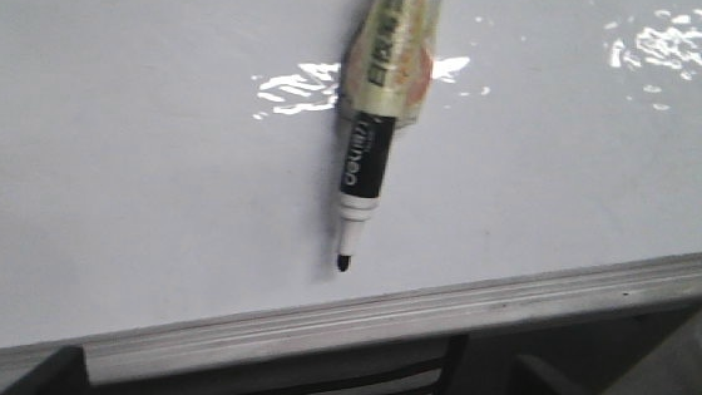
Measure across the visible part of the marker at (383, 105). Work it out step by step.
Real size ≈ 2.6 cm
Edges: (343, 97), (416, 113)
Size in pixels = √((416 - 343)² + (113 - 97)²) = 75 px
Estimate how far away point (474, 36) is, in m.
0.218
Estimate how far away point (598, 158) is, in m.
0.238
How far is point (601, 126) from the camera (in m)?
0.234
